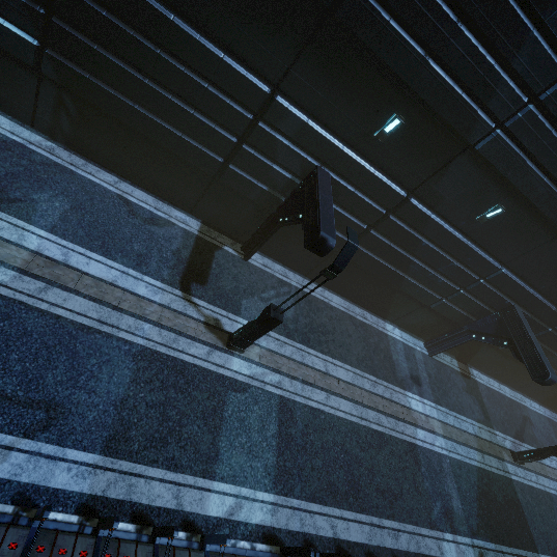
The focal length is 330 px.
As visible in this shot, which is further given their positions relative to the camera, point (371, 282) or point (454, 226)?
point (371, 282)

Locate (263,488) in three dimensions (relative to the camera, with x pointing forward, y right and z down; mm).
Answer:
(9695, -435, 5816)

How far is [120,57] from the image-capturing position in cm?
898

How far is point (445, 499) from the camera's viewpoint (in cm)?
1397

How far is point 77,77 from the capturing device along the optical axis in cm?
923

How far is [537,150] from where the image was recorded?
10379mm

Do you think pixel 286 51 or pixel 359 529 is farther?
pixel 359 529

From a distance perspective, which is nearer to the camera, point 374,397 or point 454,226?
point 454,226

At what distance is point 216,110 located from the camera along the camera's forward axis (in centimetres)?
982

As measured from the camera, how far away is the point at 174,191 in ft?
40.9

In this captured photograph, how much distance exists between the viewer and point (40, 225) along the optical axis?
937cm

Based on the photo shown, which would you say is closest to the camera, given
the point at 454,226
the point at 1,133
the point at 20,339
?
the point at 20,339

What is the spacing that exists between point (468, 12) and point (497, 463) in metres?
19.4

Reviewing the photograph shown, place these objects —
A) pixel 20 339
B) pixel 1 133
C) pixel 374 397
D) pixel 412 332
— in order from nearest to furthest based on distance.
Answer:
pixel 20 339
pixel 1 133
pixel 374 397
pixel 412 332

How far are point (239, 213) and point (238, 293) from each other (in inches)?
126

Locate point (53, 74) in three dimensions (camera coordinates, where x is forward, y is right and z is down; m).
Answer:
(9.19, -6.67, -6.06)

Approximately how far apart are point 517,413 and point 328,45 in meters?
23.9

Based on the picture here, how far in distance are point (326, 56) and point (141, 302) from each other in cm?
887

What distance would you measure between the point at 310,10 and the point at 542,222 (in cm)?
1126

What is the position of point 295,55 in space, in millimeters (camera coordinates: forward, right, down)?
(8782, 444, -6173)

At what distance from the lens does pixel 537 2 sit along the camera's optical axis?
299 inches

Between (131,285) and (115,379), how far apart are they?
286 centimetres

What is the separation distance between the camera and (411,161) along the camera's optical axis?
1107 cm
